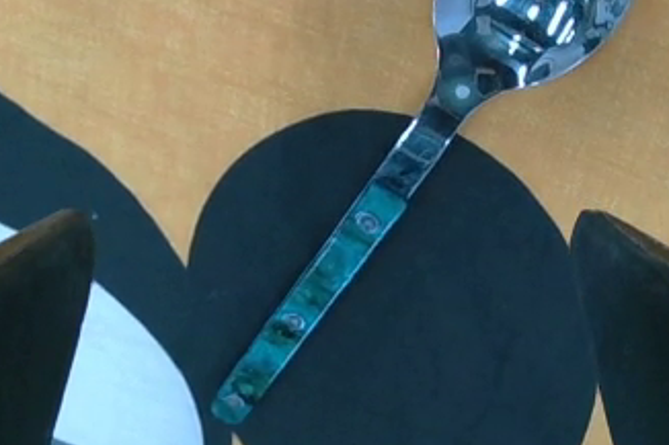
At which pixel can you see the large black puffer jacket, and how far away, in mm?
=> I can't spot any large black puffer jacket.
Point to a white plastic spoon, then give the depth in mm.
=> I don't see any white plastic spoon in this image.
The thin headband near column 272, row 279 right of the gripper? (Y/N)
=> No thin headband in view, so I can't say.
